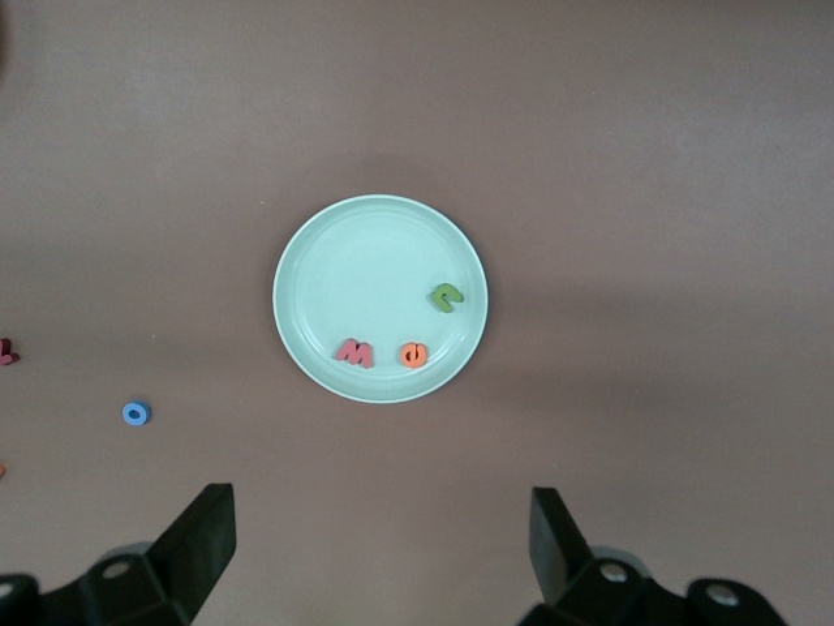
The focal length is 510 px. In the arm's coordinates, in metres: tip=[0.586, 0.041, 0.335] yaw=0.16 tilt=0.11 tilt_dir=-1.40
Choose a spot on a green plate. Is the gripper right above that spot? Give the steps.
Green plate: at (366, 266)
Going straight down, the gripper lands at: (404, 300)
Gap right in the picture ≈ -0.036 m
Gap up in the picture ≈ 0.033 m
Picture right, in the arm's axes = (cos(yaw), sin(yaw)) = (cos(0.16), sin(0.16)) = (0.987, 0.159)
Picture up, in the arm's axes = (-sin(yaw), cos(yaw)) = (-0.159, 0.987)
Move = gap right × picture right + gap up × picture up = -0.036 × (0.987, 0.159) + 0.033 × (-0.159, 0.987) = (-0.041, 0.027) m
Target = tip + move = (0.586, 0.041) + (-0.041, 0.027) = (0.545, 0.068) m
Distance to move = √((-0.041)² + 0.027²) = 0.049 m
Lined up (within 0.02 m)? 0.049 ≥ 0.02, so no
